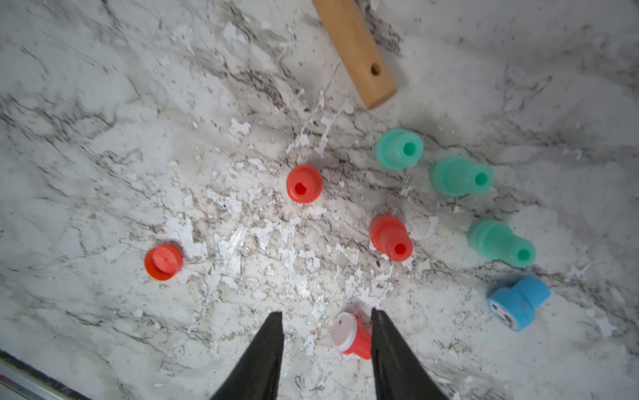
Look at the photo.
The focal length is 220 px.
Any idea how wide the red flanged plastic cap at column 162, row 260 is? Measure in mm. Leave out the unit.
30
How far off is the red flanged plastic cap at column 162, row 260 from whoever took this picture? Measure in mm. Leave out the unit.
182
